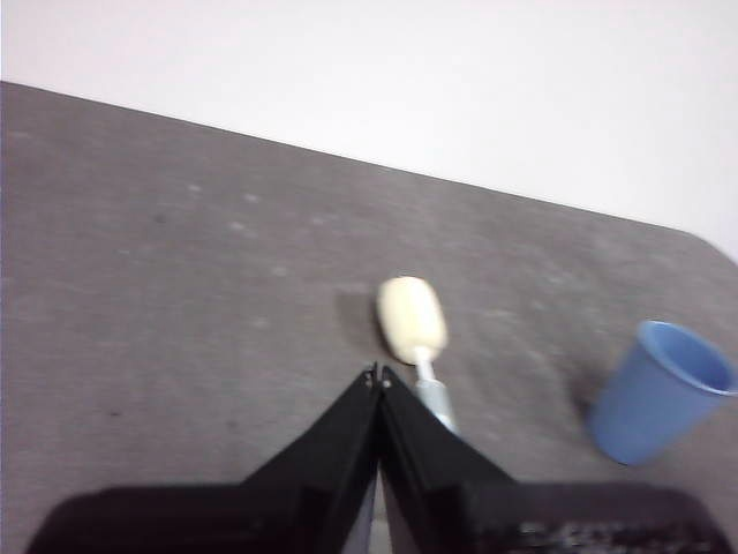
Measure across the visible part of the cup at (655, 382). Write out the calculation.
Actual size: about 12.3 cm
Endpoints: (590, 432), (709, 343)
Size in pixels = sqrt((709 - 590)^2 + (432 - 343)^2) = 149 px
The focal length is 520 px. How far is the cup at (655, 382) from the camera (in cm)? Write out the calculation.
Distance = focal length * actual size / size in pixels = 520 * 12.3 / 149 = 42.9 cm
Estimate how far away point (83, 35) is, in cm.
63.2
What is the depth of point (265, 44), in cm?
68.0
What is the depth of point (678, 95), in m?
0.848
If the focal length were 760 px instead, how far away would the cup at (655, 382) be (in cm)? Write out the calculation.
Distance = focal length * actual size / size in pixels = 760 * 12.3 / 149 = 62.7 cm
